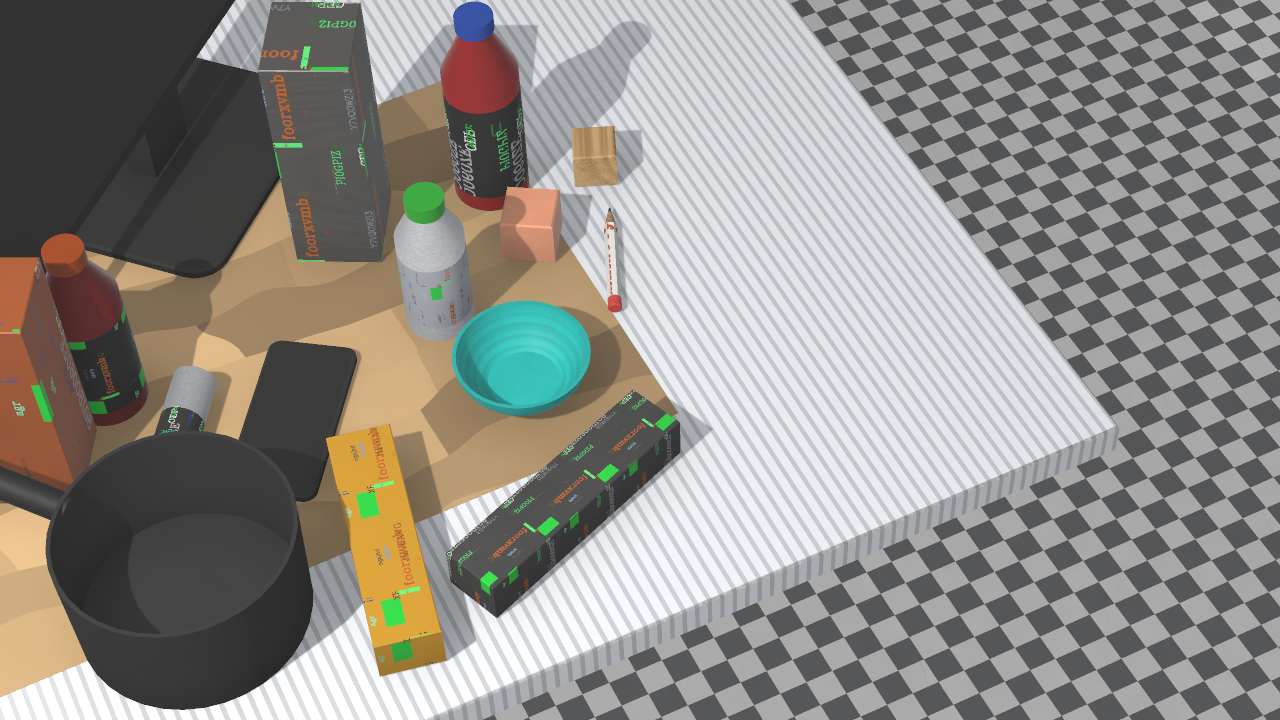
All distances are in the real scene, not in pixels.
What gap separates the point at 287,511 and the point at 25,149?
32.2cm

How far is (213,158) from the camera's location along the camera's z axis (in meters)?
1.978

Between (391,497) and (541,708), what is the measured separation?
3.343ft

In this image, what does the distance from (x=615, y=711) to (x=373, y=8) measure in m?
0.934

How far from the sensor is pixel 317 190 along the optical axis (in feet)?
6.078

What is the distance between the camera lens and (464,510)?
176.2 cm

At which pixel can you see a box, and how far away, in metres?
[386, 551], 1.695 metres

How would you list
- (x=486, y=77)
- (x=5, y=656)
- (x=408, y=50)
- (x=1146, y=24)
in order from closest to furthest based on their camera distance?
(x=5, y=656) < (x=486, y=77) < (x=408, y=50) < (x=1146, y=24)

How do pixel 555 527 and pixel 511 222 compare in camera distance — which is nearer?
pixel 555 527

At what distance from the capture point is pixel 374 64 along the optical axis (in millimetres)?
2056

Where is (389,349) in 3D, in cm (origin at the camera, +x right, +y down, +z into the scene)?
(-19.1, -0.8, 185.9)

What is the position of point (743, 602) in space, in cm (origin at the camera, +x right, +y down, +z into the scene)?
(7.3, 17.2, 172.9)

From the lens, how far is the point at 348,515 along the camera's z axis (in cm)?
171.5

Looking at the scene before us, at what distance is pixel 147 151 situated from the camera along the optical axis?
1944 millimetres

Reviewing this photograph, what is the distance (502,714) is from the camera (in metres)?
2.695

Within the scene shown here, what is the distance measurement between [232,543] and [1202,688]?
133.4cm

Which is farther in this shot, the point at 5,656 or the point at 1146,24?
the point at 1146,24

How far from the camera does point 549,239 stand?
188.8 cm
